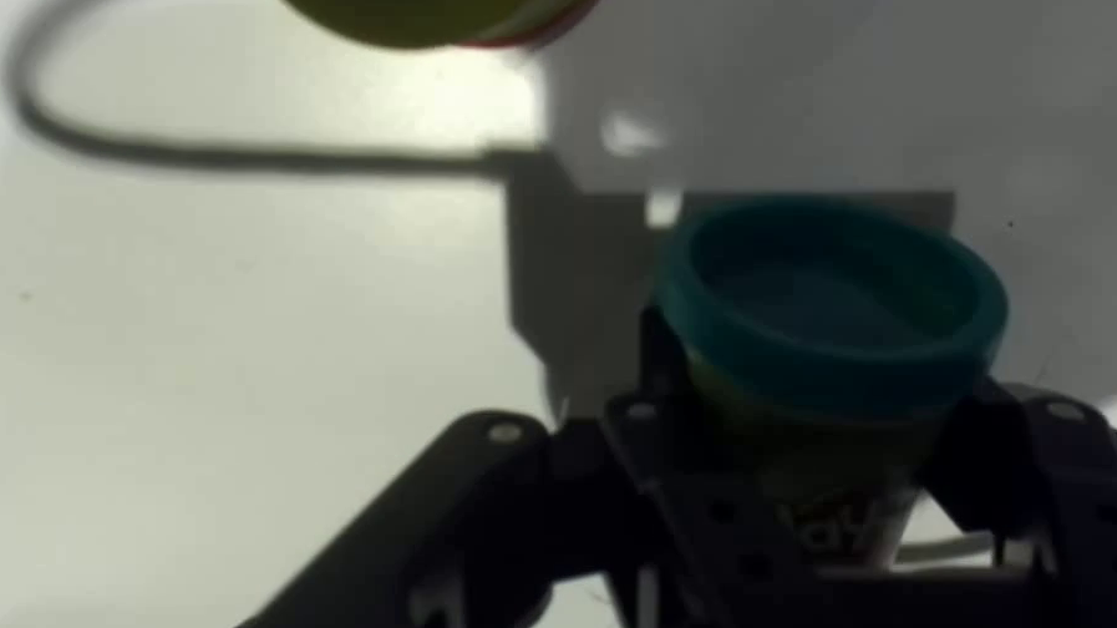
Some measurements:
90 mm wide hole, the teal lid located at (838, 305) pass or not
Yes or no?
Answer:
yes
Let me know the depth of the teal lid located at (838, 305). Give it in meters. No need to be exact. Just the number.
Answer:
0.15
